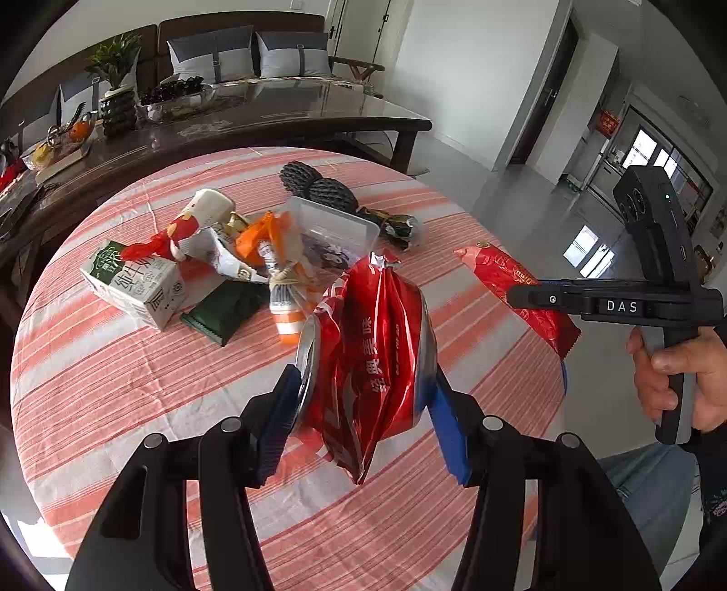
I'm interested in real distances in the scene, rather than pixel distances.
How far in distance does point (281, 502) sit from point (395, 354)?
125mm

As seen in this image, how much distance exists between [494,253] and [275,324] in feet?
0.61

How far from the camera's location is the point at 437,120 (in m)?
2.20

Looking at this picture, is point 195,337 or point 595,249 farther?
point 595,249

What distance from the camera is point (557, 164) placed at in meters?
2.50

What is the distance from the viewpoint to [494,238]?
0.38 m

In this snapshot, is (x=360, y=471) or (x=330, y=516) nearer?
(x=360, y=471)

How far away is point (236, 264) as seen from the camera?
195 millimetres

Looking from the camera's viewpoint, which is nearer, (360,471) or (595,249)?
(360,471)

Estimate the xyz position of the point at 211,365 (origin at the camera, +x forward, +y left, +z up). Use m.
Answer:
(0.184, 0.114, -0.046)

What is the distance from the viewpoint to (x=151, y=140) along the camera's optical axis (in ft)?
1.21

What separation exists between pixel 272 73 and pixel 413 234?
1935 millimetres

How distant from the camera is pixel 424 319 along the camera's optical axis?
0.358ft

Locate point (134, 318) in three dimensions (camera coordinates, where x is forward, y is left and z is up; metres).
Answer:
(0.187, 0.204, -0.012)

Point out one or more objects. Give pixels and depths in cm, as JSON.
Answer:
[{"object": "crushed red can", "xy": [376, 358], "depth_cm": 10.6}]

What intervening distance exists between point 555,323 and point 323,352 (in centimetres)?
16.8

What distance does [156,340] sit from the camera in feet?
0.60

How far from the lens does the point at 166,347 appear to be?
182mm
